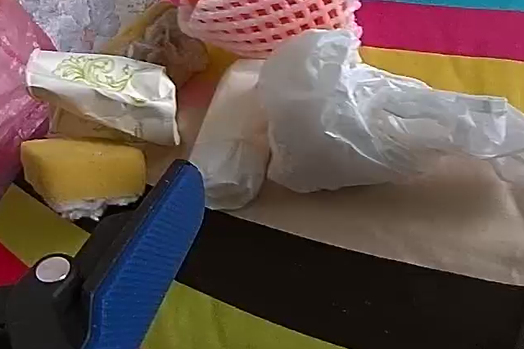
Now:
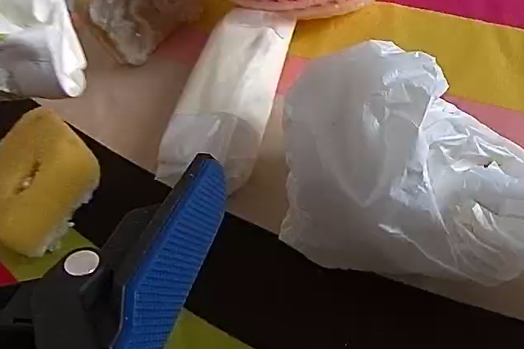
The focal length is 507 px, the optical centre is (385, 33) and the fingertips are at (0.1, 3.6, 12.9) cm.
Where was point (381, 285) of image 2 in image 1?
[363, 260]
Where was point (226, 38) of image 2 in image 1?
[233, 82]
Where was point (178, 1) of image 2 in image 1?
[186, 54]
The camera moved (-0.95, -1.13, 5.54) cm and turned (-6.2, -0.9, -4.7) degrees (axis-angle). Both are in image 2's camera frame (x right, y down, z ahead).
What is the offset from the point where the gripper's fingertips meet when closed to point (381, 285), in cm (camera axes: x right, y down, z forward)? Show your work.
Same point in image 1: (363, 260)
Lens distortion: large, but it has little effect on this depth
Corrected for the turn = (363, 260) rotated by (6.2, 0.9, 4.7) degrees = (356, 195)
Disparity in y = 195 − 285 = -90 px
Pixels from centre = 195 − 33 = 162 px
Depth = (focal length × move down − pixels from centre × move ahead) ÷ disparity = (507 × (-1.13) − 162 × 5.54) ÷ (-90) = (-572.91 − 897.48) ÷ (-90) = -1470.39 ÷ (-90) = 16.3 cm
Right of the camera ≈ -0.1 cm
Down from the camera ≈ 8.9 cm
From the fingertips = (right, down, depth) − fingertips = (-0.1, 8.9, 16.3) − (0.1, 3.6, 12.9) = (-0.2, 5.3, 3.4) cm
If I closed now, would that point be between the fingertips? no
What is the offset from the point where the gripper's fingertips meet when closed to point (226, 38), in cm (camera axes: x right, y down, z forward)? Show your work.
Same point in image 1: (233, 82)
Lens distortion: too large to triangulate
Depth ≈ 22.6 cm
Right of the camera ≈ -7.3 cm
Down from the camera ≈ 0.2 cm
From the fingertips = (right, down, depth) − fingertips = (-7.3, 0.2, 22.6) − (0.1, 3.6, 12.9) = (-7.4, -3.4, 9.7) cm
If I closed now, would that point be between the fingertips? no
